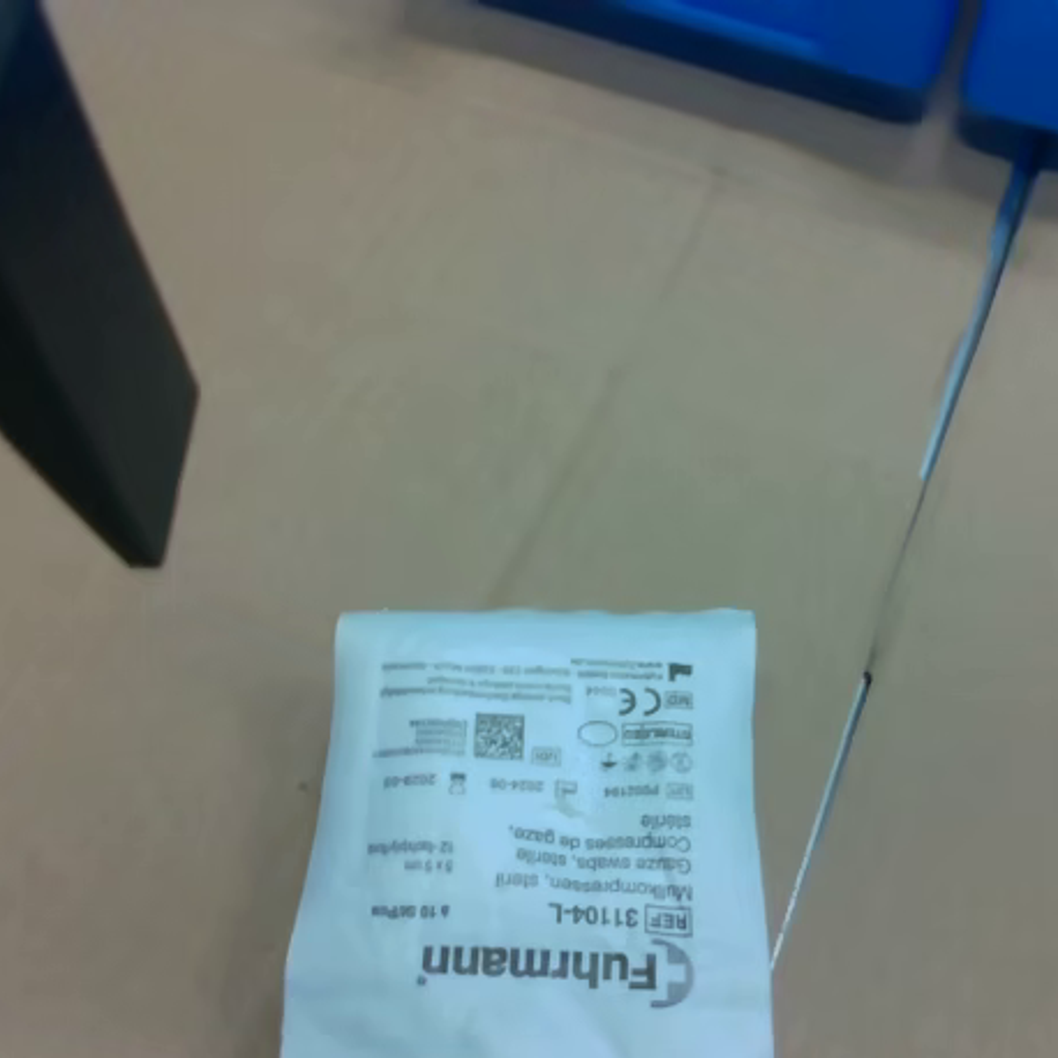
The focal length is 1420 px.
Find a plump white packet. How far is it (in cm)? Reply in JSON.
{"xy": [530, 913], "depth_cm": 21.8}
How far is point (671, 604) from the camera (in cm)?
28.7
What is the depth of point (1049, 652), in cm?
28.9
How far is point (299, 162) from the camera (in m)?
0.357
